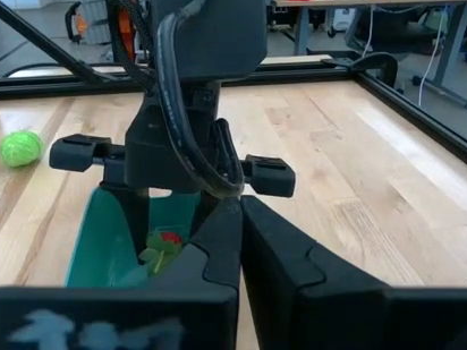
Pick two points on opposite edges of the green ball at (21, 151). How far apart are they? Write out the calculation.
Physical size ~ 4.5 cm
Opposite edges: (21, 130), (21, 165)
Size in the image = 165 - 130 = 35 px
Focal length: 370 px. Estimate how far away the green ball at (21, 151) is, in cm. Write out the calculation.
Distance = focal length * physical size / size in the image = 370 * 4.5 / 35 = 47.6 cm
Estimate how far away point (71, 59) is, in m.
0.67
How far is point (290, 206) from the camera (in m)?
0.39
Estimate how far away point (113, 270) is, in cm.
30.9
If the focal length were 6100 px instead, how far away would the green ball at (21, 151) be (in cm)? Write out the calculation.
Distance = focal length * physical size / size in the image = 6100 * 4.5 / 35 = 784.3 cm
